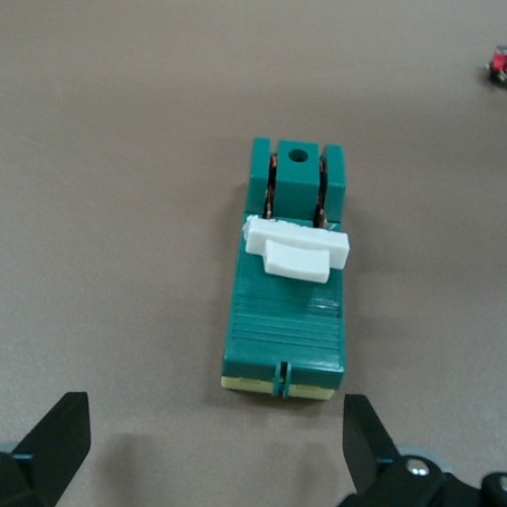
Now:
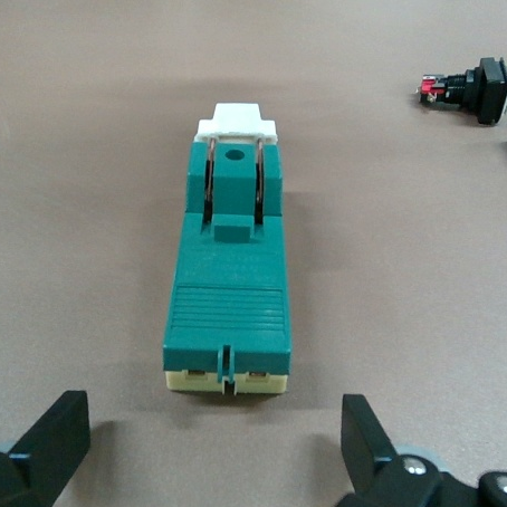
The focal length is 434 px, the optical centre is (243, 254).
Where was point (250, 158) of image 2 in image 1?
[314, 160]
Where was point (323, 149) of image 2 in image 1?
[380, 131]
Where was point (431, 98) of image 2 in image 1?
[502, 77]
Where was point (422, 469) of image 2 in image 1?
on the gripper
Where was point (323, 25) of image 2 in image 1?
out of view
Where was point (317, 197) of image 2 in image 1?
[371, 188]
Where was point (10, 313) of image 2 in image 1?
[74, 297]
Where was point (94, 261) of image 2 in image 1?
[150, 247]
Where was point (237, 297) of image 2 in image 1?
[294, 311]
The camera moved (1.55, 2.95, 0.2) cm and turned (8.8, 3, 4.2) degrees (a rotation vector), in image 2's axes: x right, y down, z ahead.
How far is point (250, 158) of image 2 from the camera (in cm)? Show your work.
Same point in image 1: (314, 160)
Lens distortion: small
With the camera's turn undone = (314, 160) rotated by (-8.8, -3, -4.2) degrees = (285, 224)
Disparity in y = 224 − 158 = 66 px
Pixels from centre = 224 − 254 = -30 px
Depth = (focal length × move down − pixels from centre × move ahead) / disparity = (434 × 2.95 − (-30) × 0.2) / 66 = (1280.3 − (-6)) / 66 = 1286.3 / 66 = 19.5 cm
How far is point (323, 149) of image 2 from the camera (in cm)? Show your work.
Same point in image 1: (380, 131)
Lens distortion: small
With the camera's turn undone = (380, 131) rotated by (-8.8, -3, -4.2) degrees = (345, 193)
Disparity in y = 193 − 149 = 44 px
Pixels from centre = 193 − 254 = -61 px
Depth = (focal length × move down − pixels from centre × move ahead) / disparity = (434 × 2.95 − (-61) × 0.2) / 44 = (1280.3 − (-12.2)) / 44 = 1292.5 / 44 = 29.4 cm
